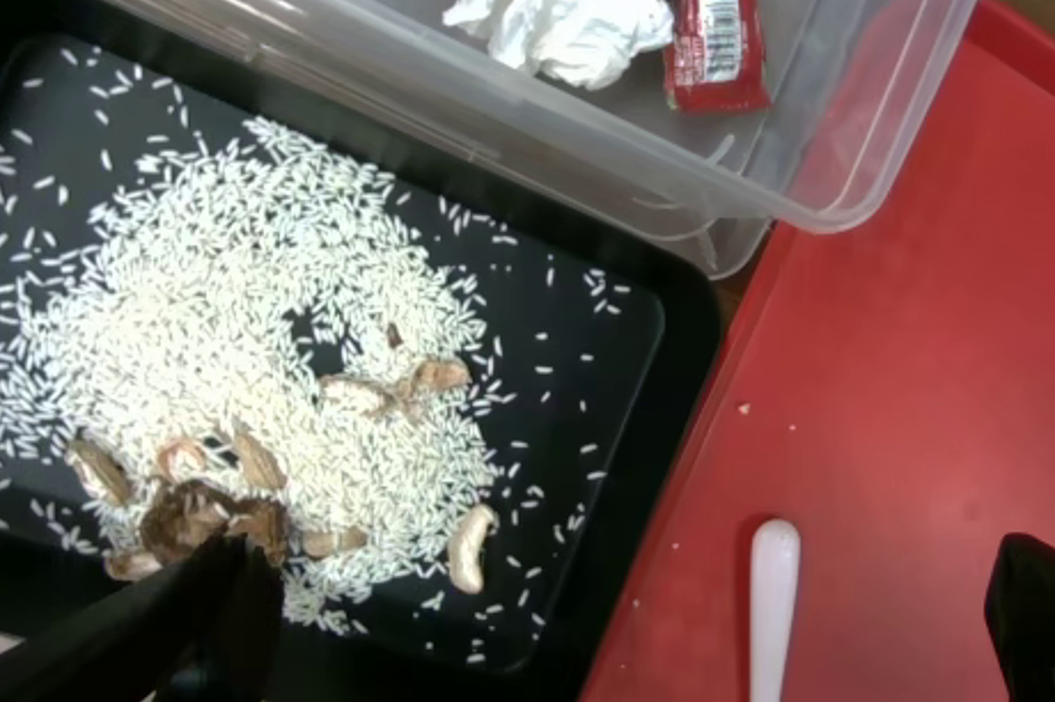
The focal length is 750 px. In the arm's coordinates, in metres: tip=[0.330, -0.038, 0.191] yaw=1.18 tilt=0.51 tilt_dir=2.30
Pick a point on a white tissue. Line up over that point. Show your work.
White tissue: pixel (565, 3)
Going straight down, the gripper lands at: (507, 399)
Error right in the picture ≈ 0.016 m
Error up in the picture ≈ 0.142 m
Picture right, in the arm's axes = (cos(yaw), sin(yaw)) = (cos(1.18), sin(1.18)) = (0.381, 0.925)
Picture up, in the arm's axes = (-sin(yaw), cos(yaw)) = (-0.925, 0.381)
Move = error right × picture right + error up × picture up = 0.016 × (0.381, 0.925) + 0.142 × (-0.925, 0.381) = (-0.125, 0.069) m
Target = tip + move = (0.330, -0.038) + (-0.125, 0.069) = (0.205, 0.031) m
Length of the move = √((-0.125)² + 0.069²) = 0.143 m
Lined up before the move (within 0.02 m)? 0.143 ≥ 0.02, so no
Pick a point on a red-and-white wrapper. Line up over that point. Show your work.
Red-and-white wrapper: pixel (716, 49)
Going straight down, the gripper lands at: (507, 399)
Error right in the picture ≈ 0.075 m
Error up in the picture ≈ 0.134 m
Picture right, in the arm's axes = (cos(yaw), sin(yaw)) = (cos(1.18), sin(1.18)) = (0.381, 0.925)
Picture up, in the arm's axes = (-sin(yaw), cos(yaw)) = (-0.925, 0.381)
Move = error right × picture right + error up × picture up = 0.075 × (0.381, 0.925) + 0.134 × (-0.925, 0.381) = (-0.095, 0.120) m
Target = tip + move = (0.330, -0.038) + (-0.095, 0.120) = (0.235, 0.082) m
Length of the move = √((-0.095)² + 0.120²) = 0.153 m
Lined up before the move (within 0.02 m)? 0.153 ≥ 0.02, so no
